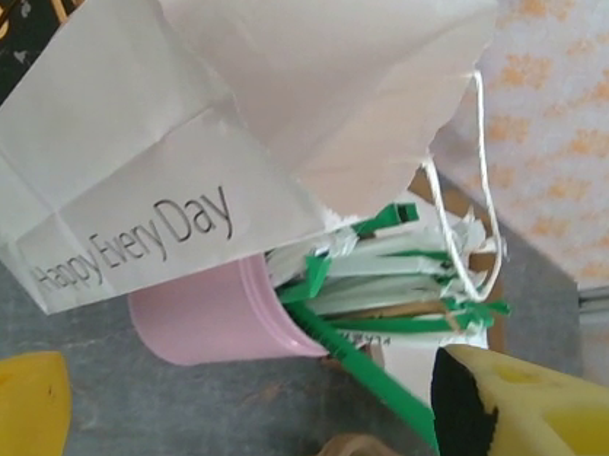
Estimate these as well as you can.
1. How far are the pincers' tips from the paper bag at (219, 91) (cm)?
Approx. 10.8 centimetres
